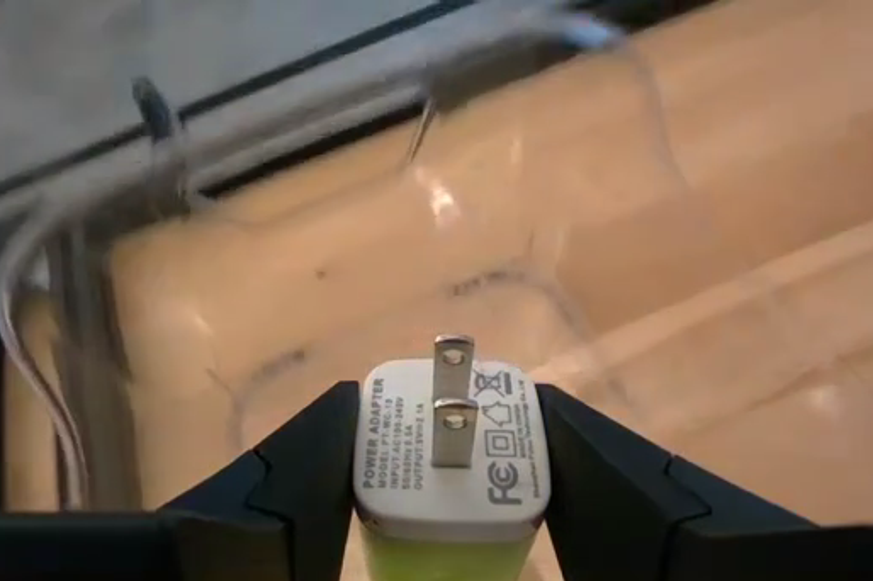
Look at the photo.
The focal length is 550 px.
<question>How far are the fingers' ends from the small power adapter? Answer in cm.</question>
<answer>2.4</answer>
